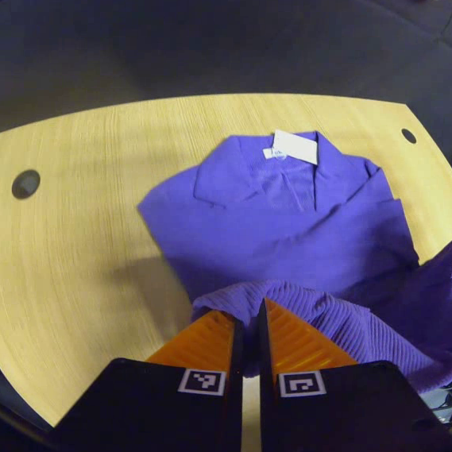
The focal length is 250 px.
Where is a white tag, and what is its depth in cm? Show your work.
Location: (293, 145)
Opposite edges: (273, 139), (317, 153)
Size in pixels = √((317 − 273)² + (153 − 139)²) = 46 px
Physical size ≈ 8.5 cm
Distance = focal length × physical size ÷ size in pixels = 250 × 8.5 ÷ 46 = 46.2 cm
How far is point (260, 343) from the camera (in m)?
0.100
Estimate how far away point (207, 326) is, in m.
0.111
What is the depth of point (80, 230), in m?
0.287
